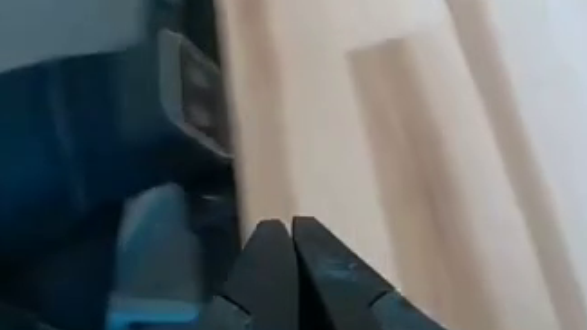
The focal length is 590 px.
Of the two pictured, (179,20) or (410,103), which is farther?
(179,20)

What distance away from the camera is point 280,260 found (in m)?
0.09

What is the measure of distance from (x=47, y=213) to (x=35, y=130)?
83mm

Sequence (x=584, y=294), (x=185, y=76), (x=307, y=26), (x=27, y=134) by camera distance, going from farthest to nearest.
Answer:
(x=27, y=134) → (x=307, y=26) → (x=185, y=76) → (x=584, y=294)

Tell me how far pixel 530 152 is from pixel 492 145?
0.040 ft

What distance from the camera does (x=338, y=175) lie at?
230mm

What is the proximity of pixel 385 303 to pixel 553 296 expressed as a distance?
0.442ft

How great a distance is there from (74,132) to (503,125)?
1.414 feet

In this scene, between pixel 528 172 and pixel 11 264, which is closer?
pixel 528 172

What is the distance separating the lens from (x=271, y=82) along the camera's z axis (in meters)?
0.26

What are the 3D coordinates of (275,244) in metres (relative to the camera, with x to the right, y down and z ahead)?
(-0.003, 0.012, 0.094)

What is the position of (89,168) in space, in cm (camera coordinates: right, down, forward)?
(-19.7, 0.4, 54.9)

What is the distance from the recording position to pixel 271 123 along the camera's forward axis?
25.0 centimetres

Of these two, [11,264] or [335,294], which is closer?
[335,294]

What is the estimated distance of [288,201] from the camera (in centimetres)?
23.3

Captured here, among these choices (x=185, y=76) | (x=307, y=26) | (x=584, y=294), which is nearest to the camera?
(x=584, y=294)

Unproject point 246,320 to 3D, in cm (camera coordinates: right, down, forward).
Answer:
(-0.6, 1.8, 6.9)

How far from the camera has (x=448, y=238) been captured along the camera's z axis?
0.21 metres

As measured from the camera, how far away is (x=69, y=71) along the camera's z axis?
1.839ft

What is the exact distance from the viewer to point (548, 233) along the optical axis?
0.649ft

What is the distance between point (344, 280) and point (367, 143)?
15.3 centimetres

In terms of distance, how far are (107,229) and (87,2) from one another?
1.08 meters

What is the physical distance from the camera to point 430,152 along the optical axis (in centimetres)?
22.1
